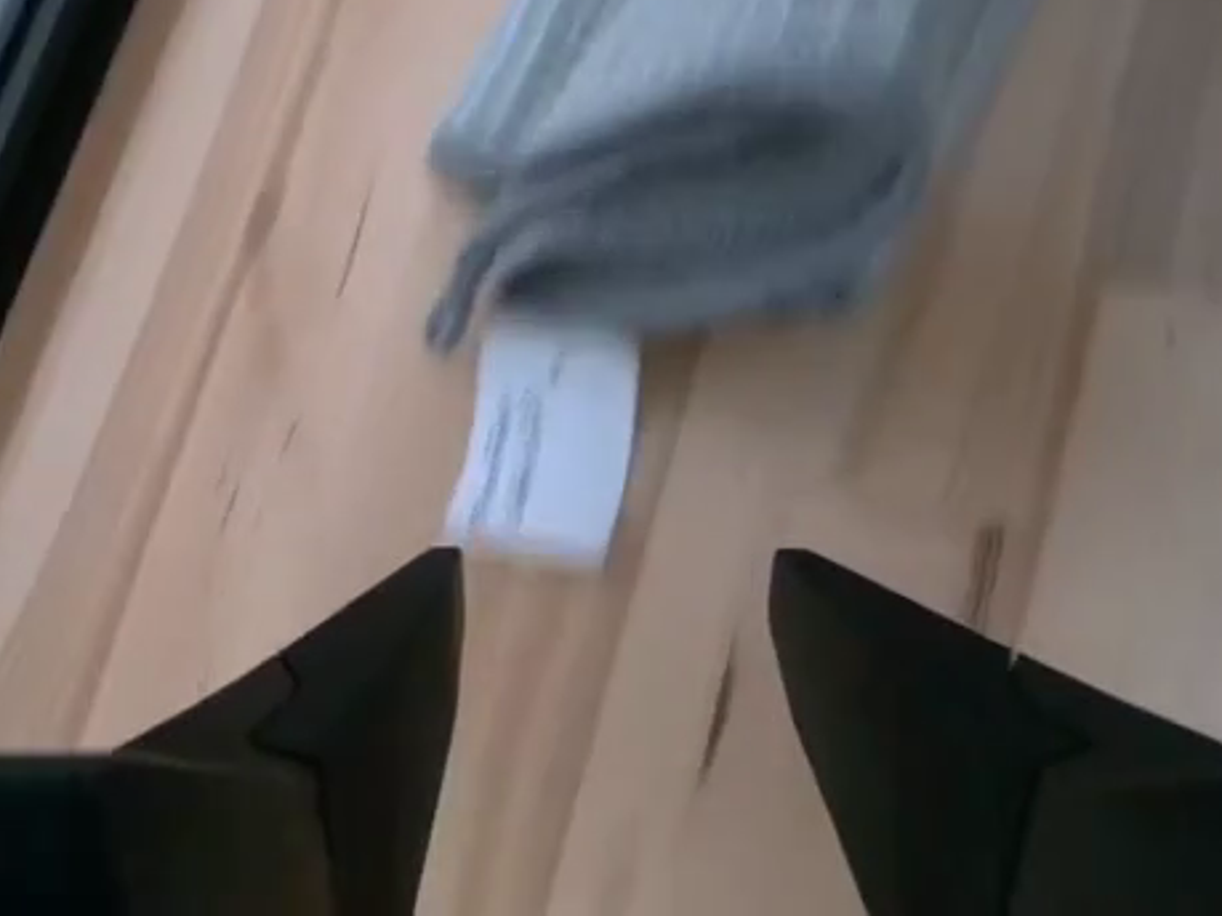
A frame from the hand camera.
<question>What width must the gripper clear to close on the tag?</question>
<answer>~0.035 metres</answer>
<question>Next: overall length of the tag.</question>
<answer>~0.050 metres</answer>
